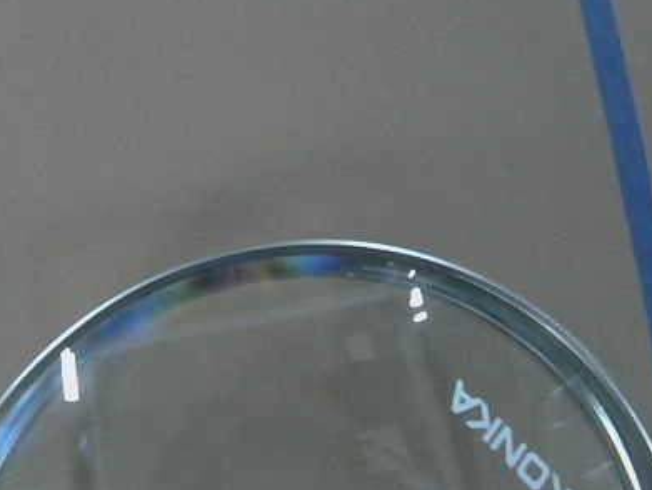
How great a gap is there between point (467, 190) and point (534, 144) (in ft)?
0.08

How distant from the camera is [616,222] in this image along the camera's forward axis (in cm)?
23.8

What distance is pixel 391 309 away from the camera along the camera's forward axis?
0.21 m

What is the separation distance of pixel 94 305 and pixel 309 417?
2.65 inches

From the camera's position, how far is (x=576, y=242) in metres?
0.24

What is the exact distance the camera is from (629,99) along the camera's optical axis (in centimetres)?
24.1

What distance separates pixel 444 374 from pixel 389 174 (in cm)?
6.0

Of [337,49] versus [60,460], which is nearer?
[60,460]

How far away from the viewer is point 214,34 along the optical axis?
0.22 meters

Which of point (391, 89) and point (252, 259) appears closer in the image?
point (252, 259)

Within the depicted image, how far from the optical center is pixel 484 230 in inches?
9.12

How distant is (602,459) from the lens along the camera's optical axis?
206mm

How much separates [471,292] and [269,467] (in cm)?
7.2

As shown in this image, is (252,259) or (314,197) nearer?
(252,259)

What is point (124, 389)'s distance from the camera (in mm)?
201

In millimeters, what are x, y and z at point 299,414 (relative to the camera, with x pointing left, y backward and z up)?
(7, -210, -46)

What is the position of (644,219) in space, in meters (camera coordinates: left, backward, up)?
(-0.096, -0.239, 0.008)

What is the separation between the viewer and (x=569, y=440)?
208mm

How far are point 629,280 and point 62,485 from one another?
17.2 cm

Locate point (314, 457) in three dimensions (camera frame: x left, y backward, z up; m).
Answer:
(0.003, -0.209, -0.058)
